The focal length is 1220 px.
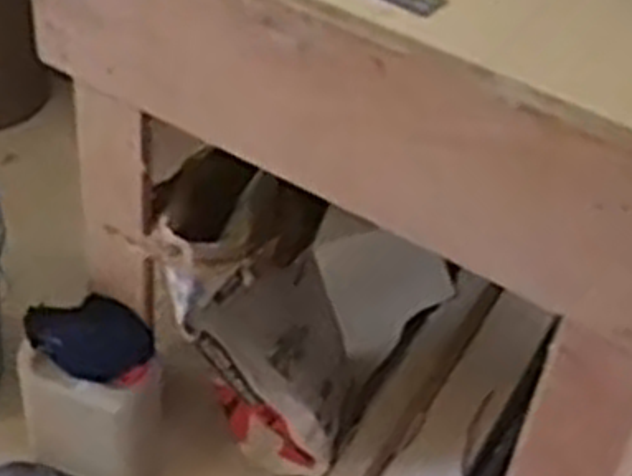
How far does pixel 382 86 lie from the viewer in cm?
111.6

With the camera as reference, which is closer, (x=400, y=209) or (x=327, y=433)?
(x=400, y=209)

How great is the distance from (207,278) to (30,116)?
30.88 inches

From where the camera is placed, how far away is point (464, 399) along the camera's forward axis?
1700 millimetres

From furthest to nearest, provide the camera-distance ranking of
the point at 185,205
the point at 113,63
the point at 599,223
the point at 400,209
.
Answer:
the point at 185,205 → the point at 113,63 → the point at 400,209 → the point at 599,223

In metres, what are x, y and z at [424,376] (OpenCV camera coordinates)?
(0.152, 0.194, 1.719)

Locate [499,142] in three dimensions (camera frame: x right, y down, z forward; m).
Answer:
(0.160, -0.083, 1.075)

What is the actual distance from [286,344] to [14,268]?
681 millimetres

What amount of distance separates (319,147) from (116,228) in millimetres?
387

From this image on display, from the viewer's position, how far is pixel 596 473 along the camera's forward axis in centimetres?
133.1

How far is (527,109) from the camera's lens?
1035 millimetres

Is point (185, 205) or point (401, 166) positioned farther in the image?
point (185, 205)

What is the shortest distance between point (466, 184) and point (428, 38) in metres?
0.145

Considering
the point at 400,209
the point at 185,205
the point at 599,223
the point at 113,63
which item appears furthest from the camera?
the point at 185,205

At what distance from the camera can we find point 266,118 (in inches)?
48.53

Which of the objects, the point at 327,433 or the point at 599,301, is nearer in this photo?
the point at 599,301

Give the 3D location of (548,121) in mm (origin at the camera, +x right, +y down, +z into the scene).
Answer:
(192, -96, 1022)

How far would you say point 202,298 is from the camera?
1512 millimetres

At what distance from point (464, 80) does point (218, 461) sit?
84.0 cm

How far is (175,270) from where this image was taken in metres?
1.483

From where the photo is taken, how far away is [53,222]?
6.703 ft

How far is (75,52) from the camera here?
135.1cm

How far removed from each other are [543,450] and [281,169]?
0.428 metres
